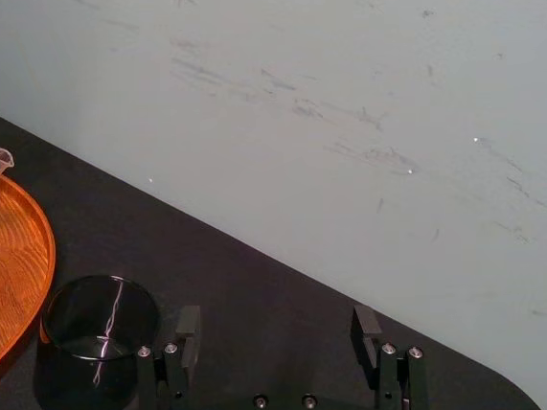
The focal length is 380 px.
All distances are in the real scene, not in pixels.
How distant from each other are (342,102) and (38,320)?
0.32 meters

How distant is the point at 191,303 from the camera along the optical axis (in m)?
0.33

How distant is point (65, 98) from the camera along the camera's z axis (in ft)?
1.50

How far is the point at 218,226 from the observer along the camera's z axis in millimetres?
458

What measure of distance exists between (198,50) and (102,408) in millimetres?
334

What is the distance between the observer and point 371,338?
15.8 centimetres

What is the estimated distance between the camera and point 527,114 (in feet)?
1.11

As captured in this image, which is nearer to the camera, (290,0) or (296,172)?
(290,0)

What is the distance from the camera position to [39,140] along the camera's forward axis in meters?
0.47

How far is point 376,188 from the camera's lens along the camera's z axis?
395 millimetres

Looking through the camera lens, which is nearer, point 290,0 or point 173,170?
point 290,0

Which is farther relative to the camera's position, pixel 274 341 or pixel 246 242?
pixel 246 242

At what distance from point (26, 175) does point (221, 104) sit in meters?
0.23

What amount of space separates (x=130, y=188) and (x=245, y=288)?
195 mm

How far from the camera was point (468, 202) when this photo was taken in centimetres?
37.7

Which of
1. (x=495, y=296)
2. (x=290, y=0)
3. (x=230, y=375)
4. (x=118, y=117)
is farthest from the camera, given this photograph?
(x=118, y=117)

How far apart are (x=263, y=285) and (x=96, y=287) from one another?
0.18m

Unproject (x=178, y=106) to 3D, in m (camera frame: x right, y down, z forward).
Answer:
(-0.107, -0.110, 0.420)

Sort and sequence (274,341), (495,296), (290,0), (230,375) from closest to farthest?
1. (230,375)
2. (274,341)
3. (290,0)
4. (495,296)

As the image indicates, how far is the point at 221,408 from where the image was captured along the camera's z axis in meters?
0.12

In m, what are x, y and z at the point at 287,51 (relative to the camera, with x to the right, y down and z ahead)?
(0.014, -0.152, 0.371)

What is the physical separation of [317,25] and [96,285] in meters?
0.30

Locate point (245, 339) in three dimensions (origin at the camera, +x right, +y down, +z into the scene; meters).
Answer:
(-0.024, 0.113, 0.317)
